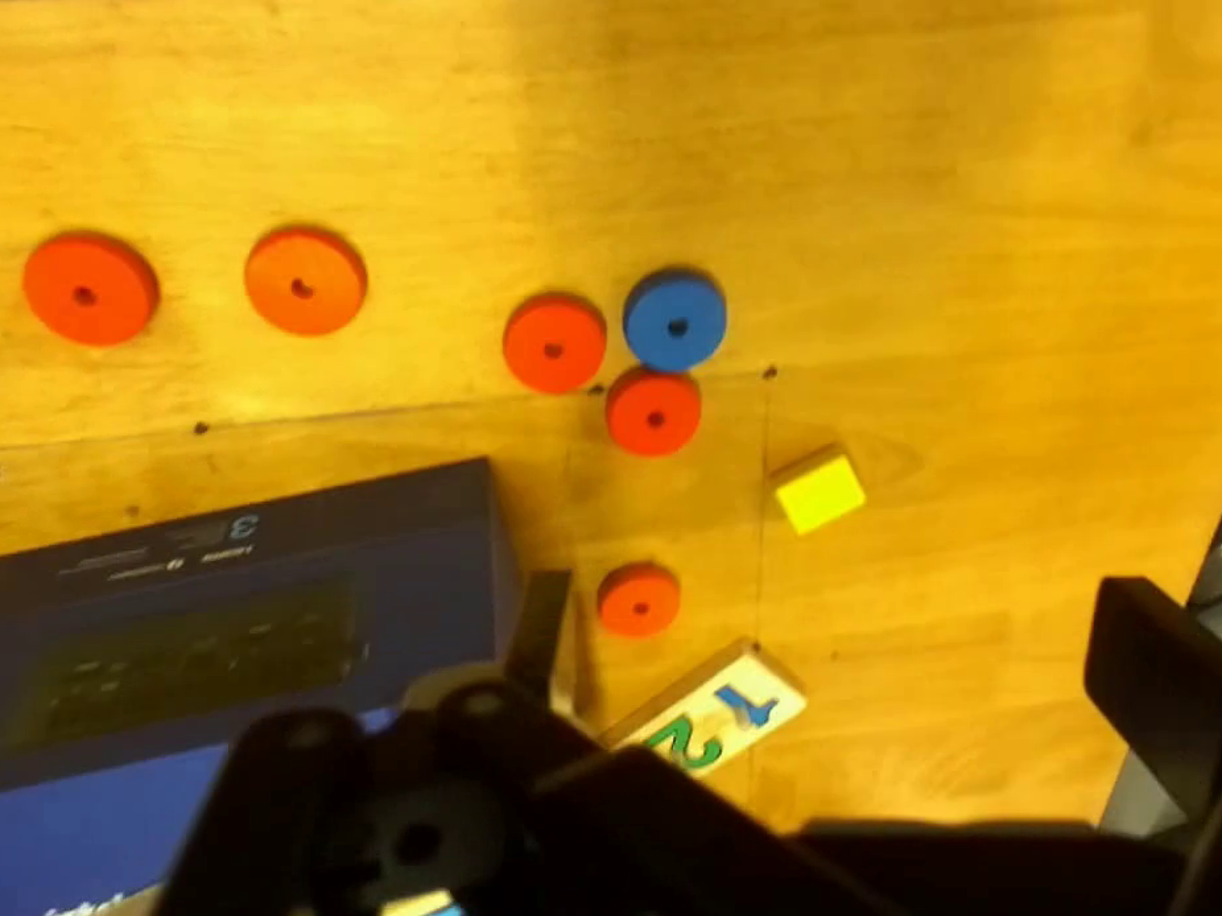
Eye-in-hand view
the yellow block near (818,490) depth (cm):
40.3
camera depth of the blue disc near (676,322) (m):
0.355
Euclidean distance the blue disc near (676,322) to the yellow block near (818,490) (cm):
9.9
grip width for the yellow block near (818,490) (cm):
3.5
